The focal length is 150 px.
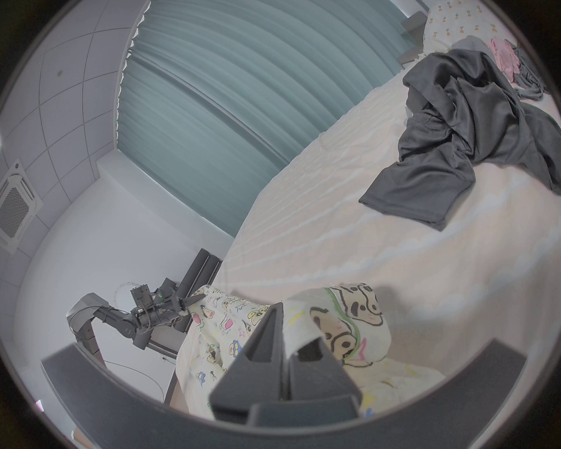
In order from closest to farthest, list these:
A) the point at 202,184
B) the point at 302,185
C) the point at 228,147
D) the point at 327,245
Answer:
the point at 327,245
the point at 302,185
the point at 228,147
the point at 202,184

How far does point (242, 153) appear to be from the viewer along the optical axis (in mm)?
1421

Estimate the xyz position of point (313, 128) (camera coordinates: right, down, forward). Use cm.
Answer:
(27.1, -79.0, 109.8)

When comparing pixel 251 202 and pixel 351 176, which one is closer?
pixel 351 176

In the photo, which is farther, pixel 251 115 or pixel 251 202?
pixel 251 202

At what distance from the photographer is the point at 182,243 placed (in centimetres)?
202.5

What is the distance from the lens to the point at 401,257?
0.460 ft

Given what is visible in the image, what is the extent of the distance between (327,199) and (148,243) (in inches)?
96.76

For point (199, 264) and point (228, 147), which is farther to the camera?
point (199, 264)

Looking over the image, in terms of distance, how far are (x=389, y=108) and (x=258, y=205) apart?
0.903 meters

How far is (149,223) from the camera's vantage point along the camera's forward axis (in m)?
1.795

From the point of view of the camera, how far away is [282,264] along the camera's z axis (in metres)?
0.348

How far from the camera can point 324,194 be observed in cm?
38.7

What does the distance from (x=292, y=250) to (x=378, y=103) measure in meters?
0.679

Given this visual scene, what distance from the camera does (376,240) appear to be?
7.18 inches

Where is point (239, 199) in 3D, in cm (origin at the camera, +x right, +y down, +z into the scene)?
(-53.4, -32.5, 191.1)

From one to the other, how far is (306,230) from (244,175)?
1.451 m

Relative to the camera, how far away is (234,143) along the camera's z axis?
1.360 meters

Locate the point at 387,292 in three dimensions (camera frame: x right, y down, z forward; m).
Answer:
(0.113, 0.072, 0.130)

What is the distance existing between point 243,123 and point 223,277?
127.3 cm

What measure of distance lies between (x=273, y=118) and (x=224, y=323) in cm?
138.8

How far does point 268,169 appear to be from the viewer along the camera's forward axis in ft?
4.905

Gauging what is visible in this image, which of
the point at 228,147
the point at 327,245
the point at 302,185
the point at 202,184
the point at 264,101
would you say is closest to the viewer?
the point at 327,245
